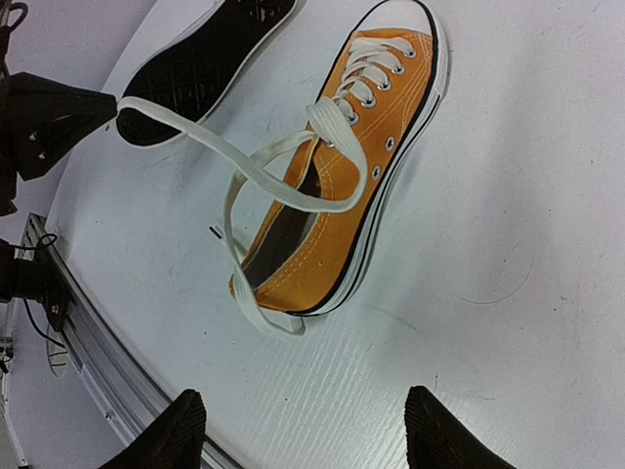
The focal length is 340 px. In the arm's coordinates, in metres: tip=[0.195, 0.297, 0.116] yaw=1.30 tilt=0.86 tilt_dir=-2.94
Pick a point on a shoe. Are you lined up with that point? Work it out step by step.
Shoe: pixel (189, 75)
Where the gripper would land, going straight down: (398, 363)
Gap right in the image ≈ -0.164 m
Gap up in the image ≈ 0.258 m
Image right, in the arm's axes = (cos(yaw), sin(yaw)) = (cos(1.30), sin(1.30)) = (0.267, 0.964)
Image up, in the arm's axes = (-sin(yaw), cos(yaw)) = (-0.964, 0.267)
Move = gap right × image right + gap up × image up = -0.164 × (0.267, 0.964) + 0.258 × (-0.964, 0.267) = (-0.292, -0.089) m
Goal = tip + move = (0.195, 0.297) + (-0.292, -0.089) = (-0.097, 0.208) m
Distance to move = √((-0.292)² + (-0.089)²) = 0.305 m
Lined up (within 0.02 m)? 0.305 ≥ 0.02, so no
